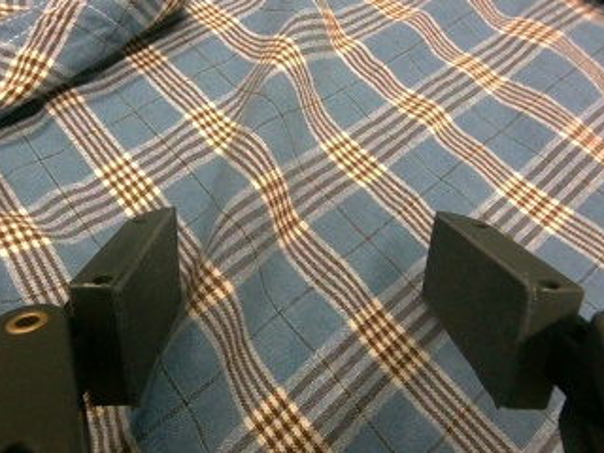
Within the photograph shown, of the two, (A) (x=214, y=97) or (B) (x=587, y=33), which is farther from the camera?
(B) (x=587, y=33)

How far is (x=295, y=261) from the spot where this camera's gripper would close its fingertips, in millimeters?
3

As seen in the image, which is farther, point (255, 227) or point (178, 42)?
point (178, 42)

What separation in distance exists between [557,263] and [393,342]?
0.056 metres

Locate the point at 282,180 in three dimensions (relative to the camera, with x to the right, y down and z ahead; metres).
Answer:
(-0.006, -0.014, 0.126)

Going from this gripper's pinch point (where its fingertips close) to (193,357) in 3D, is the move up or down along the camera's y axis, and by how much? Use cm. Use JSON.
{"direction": "down", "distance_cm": 2.5}

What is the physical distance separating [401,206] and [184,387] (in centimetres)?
7.9

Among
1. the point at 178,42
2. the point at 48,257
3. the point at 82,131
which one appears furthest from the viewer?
the point at 178,42

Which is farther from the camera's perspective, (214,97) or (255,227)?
(214,97)

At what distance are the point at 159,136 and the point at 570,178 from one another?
0.134 metres

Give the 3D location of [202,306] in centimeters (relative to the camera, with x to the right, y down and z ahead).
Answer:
(-2.6, 2.1, 10.5)

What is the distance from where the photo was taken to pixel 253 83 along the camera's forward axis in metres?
0.142

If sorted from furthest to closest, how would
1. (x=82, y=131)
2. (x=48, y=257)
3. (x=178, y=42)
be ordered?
(x=178, y=42)
(x=82, y=131)
(x=48, y=257)

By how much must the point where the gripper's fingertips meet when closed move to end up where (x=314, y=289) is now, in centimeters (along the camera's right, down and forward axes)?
(0.4, 0.9, -0.3)

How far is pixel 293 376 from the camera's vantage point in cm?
10.1

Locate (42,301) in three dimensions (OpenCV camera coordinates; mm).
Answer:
(-67, 19, 100)

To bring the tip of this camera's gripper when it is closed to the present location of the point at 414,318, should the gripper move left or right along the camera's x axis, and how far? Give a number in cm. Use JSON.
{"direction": "right", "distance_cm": 3.0}

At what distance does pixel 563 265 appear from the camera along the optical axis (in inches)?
4.87

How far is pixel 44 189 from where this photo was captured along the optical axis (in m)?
0.116

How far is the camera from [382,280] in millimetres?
115

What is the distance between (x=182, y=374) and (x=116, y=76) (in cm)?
10.6

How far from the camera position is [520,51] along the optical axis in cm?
16.7

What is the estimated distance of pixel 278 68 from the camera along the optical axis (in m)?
0.144

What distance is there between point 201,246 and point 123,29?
8.8cm

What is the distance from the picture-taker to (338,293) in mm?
111

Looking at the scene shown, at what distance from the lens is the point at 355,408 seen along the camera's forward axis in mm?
99

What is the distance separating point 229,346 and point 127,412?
27 millimetres
